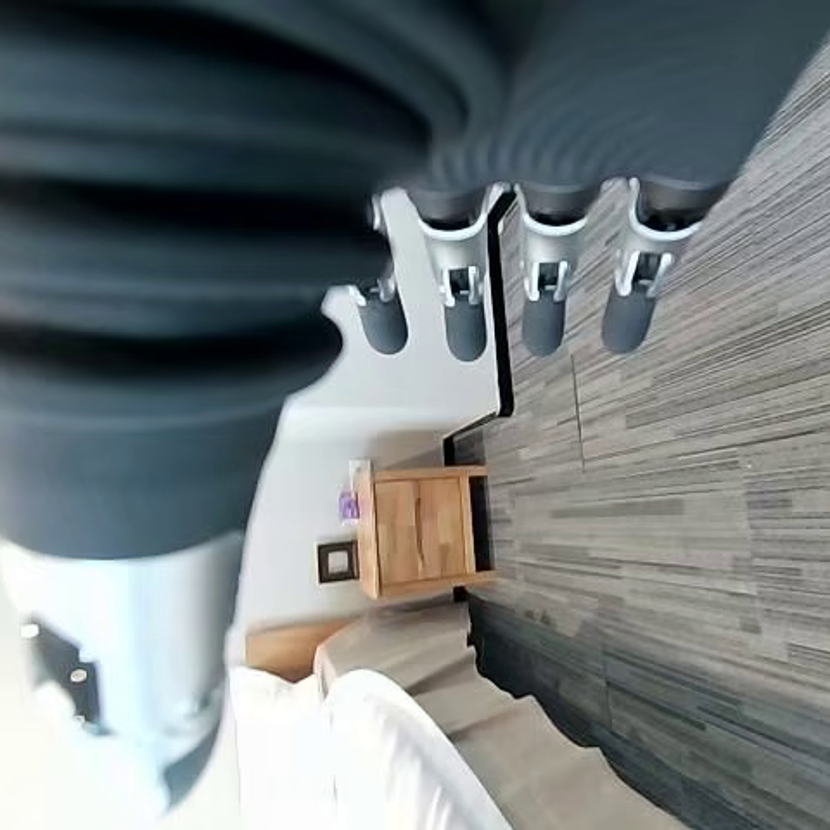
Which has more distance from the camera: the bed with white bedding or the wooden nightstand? The wooden nightstand
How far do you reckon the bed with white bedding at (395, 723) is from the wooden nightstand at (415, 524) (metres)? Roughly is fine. 0.73 meters
